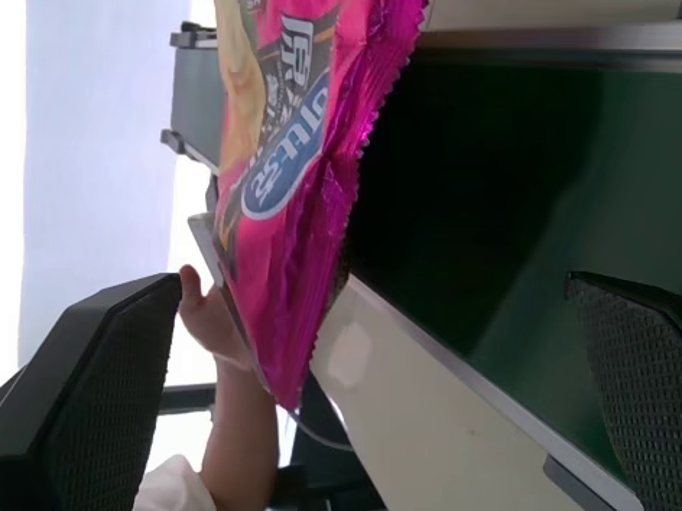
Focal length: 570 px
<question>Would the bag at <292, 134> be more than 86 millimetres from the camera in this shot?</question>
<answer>yes</answer>
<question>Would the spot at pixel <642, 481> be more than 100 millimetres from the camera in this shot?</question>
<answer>no</answer>
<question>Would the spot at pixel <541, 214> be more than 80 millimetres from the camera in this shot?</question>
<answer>yes</answer>
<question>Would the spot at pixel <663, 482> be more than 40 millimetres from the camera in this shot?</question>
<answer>yes</answer>
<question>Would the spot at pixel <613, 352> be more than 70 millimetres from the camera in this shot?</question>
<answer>yes</answer>
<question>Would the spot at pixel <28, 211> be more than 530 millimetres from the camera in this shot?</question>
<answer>yes</answer>
